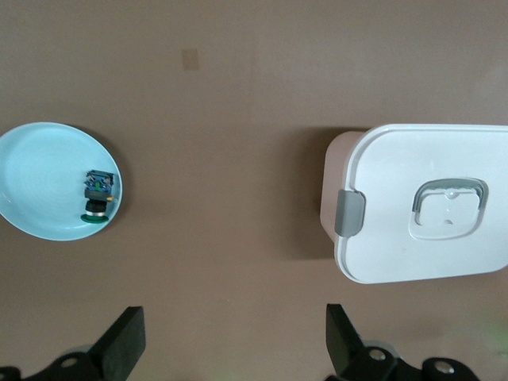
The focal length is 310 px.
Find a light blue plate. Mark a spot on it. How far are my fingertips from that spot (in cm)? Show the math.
Where the fingertips would meet: pixel (237, 310), depth ≈ 16.4 cm
Light blue plate: pixel (46, 156), depth ≈ 46.0 cm
Forward = object depth − fingertip depth = 46.0 − 16.4 = 29.6 cm
Right of the fingertips ≈ -30.7 cm
Down from the fingertips ≈ -11.8 cm
Total distance = √(forward² + right² + down²) = √(29.6² + (-30.7)² + (-11.8)²) = 44.2 cm
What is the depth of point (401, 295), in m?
0.676
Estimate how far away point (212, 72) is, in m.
0.470
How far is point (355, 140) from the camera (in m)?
0.407
